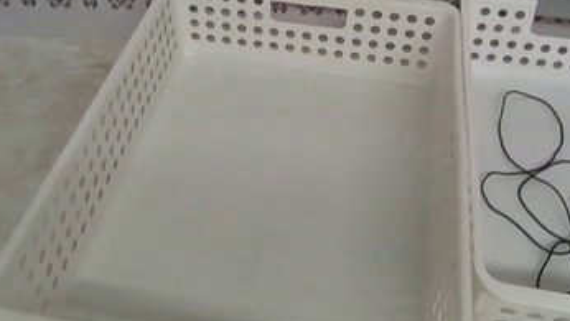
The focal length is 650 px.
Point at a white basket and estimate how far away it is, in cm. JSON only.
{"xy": [244, 231], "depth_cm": 46.3}
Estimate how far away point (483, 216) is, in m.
0.474
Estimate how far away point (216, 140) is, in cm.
53.1
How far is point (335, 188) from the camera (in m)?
0.493
